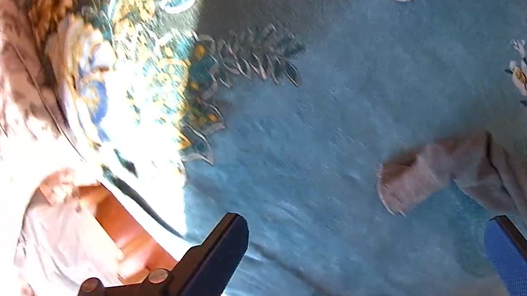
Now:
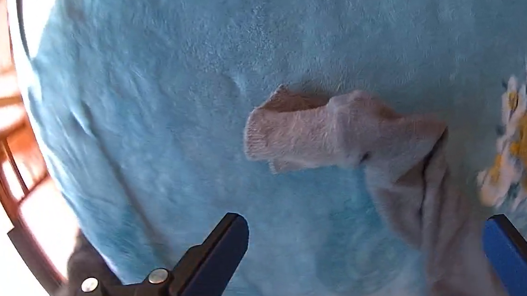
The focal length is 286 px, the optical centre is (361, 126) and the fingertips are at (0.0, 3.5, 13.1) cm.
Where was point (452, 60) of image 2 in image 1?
[466, 83]
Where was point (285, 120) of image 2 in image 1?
[400, 182]
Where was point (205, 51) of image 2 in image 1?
[323, 168]
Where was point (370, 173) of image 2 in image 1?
[459, 182]
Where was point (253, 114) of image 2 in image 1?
[380, 189]
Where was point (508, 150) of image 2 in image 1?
out of view
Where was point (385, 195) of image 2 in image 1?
[475, 190]
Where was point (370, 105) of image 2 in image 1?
[442, 150]
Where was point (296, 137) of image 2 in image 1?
[412, 187]
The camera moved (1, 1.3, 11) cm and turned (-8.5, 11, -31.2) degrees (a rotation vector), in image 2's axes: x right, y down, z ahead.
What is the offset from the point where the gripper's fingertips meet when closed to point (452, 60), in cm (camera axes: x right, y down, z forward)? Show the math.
In image 1: (466, 83)
Lens distortion: too large to triangulate
Depth by eye ≈ 24.0 cm
Right of the camera ≈ 8.0 cm
Down from the camera ≈ -5.9 cm
Offset = (right, down, depth) − fingertips = (8.0, -5.9, 24.0) − (0.0, 3.5, 13.1) = (8.0, -9.4, 10.9) cm
Would closing now pinch that exact spot? no
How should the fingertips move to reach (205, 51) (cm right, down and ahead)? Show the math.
In image 1: (323, 168)
Lens distortion: too large to triangulate
Depth by eye ≈ 17.3 cm
Right of the camera ≈ -10.8 cm
Down from the camera ≈ -5.2 cm
Offset = (right, down, depth) − fingertips = (-10.8, -5.2, 17.3) − (0.0, 3.5, 13.1) = (-10.8, -8.7, 4.2) cm
Would closing now pinch that exact spot? no
